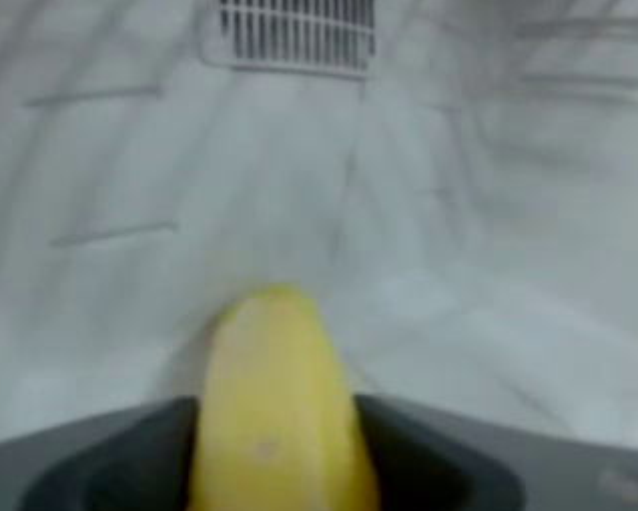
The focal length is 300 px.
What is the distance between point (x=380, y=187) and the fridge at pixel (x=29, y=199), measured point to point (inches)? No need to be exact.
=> 7
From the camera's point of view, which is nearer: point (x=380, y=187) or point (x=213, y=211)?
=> point (x=213, y=211)
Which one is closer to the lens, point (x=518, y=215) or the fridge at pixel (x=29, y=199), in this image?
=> fridge at pixel (x=29, y=199)
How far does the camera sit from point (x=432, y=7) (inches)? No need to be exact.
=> 6
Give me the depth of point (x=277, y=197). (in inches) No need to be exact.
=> 6
